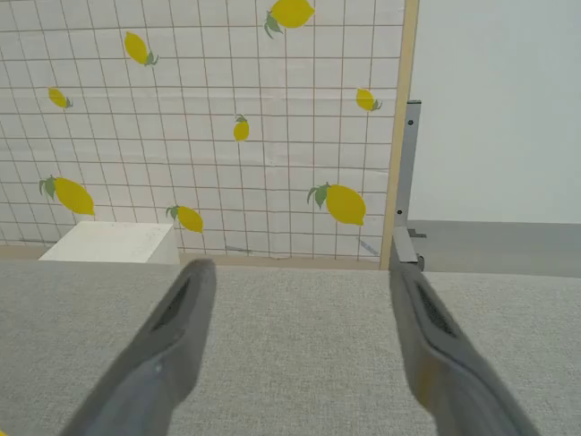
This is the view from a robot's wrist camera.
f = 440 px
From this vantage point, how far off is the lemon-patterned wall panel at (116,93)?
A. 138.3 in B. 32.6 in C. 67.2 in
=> B
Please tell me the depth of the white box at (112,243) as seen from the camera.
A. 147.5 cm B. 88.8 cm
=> B
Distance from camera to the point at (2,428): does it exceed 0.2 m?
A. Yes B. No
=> A
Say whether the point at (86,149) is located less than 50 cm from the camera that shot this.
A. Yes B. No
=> B
